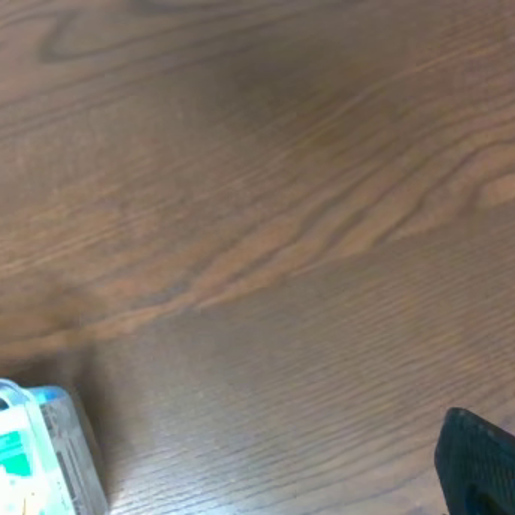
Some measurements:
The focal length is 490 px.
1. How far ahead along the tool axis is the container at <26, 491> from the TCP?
about 16.3 cm
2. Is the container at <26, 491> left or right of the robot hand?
left
